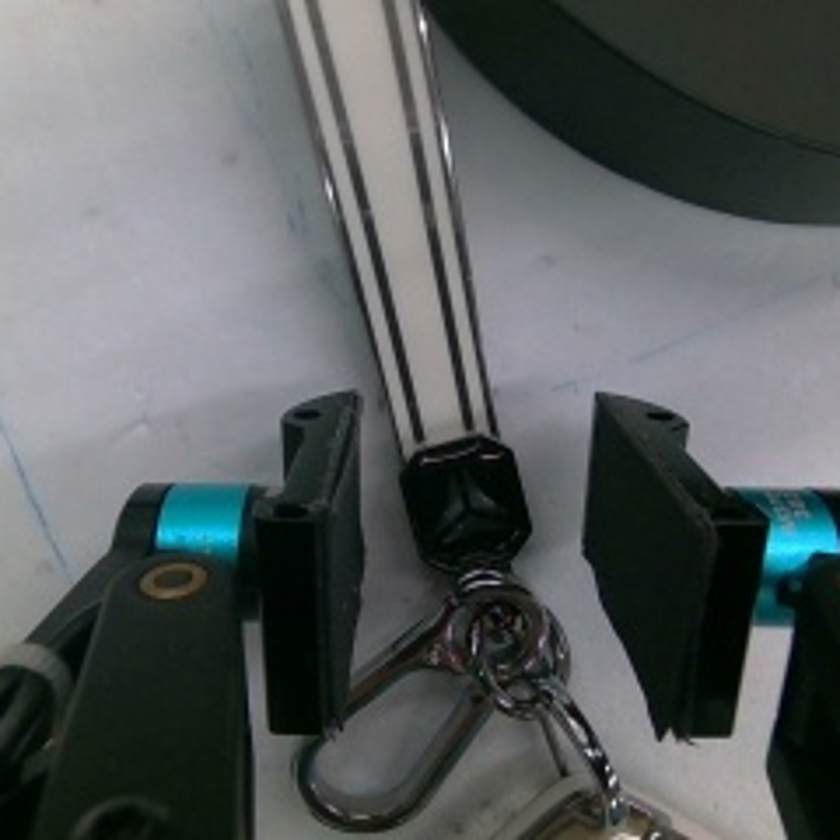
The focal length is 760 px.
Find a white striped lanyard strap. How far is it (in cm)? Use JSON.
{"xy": [358, 40], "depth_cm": 8.9}
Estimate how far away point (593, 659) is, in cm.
11.5
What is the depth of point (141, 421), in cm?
11.2
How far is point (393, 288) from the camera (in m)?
0.10
